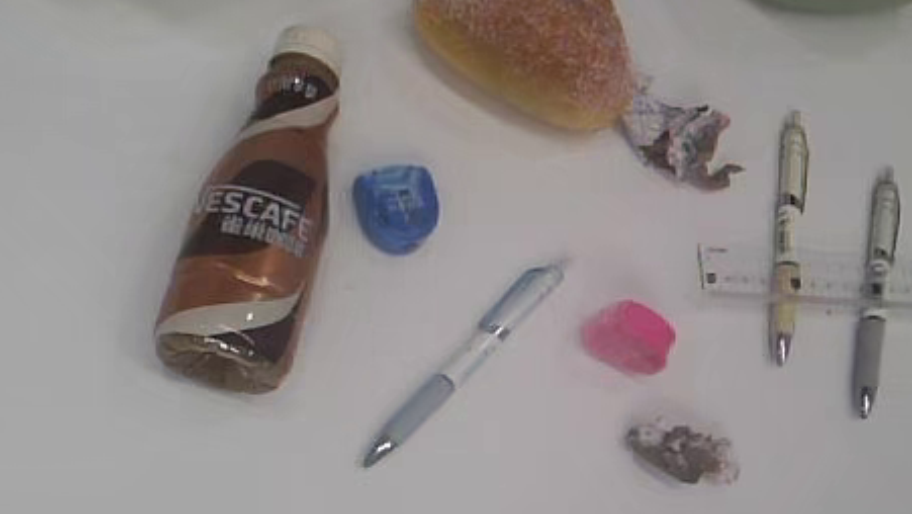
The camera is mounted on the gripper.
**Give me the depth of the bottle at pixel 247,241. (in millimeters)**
394 mm

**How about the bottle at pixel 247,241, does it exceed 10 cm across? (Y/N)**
N

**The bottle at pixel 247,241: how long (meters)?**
0.165 m

